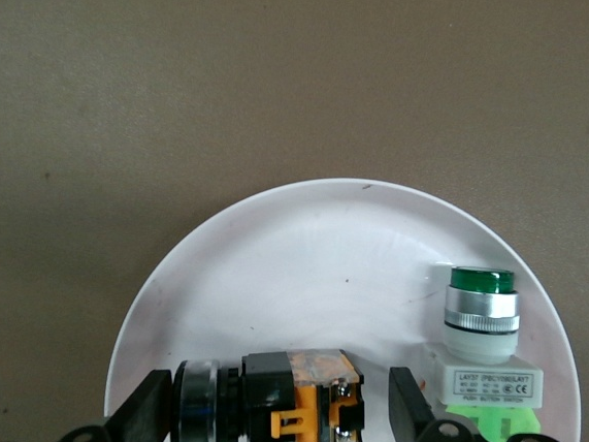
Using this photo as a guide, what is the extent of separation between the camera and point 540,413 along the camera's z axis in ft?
0.52

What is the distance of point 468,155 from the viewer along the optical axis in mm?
172

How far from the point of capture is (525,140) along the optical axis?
0.17 meters

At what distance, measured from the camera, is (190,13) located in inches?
6.96

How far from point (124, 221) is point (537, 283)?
171 millimetres

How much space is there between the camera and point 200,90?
6.93 inches

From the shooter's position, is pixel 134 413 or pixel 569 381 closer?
pixel 134 413

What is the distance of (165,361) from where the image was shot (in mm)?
170

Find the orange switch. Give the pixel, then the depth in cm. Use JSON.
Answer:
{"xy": [284, 406], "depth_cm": 13.6}

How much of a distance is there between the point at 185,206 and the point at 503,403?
0.15 metres

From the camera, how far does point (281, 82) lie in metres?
0.17

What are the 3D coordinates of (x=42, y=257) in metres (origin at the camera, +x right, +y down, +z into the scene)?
(-0.110, 0.016, 0.177)

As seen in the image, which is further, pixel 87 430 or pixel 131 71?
pixel 131 71

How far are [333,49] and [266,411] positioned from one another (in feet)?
0.48

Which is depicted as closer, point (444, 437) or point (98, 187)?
point (444, 437)

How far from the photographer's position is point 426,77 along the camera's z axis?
0.17 metres

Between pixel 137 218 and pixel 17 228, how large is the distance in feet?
0.18

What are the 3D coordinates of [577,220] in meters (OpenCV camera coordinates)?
(0.124, 0.000, 0.170)
